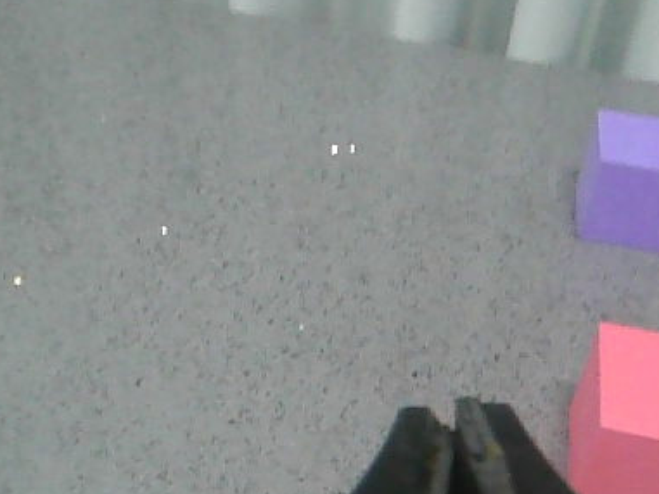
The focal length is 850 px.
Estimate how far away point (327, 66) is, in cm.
63.0
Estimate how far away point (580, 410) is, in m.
0.376
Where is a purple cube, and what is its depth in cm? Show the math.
Pixel: (644, 178)
Opposite edges: (631, 245), (653, 118)
Apparent span = sqrt((653 - 631)**2 + (245 - 118)**2) = 129 px
True span ~ 7.8 cm
Distance = focal length * true span / apparent span = 850 * 7.8 / 129 = 51.4 cm
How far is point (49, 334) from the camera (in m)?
0.399
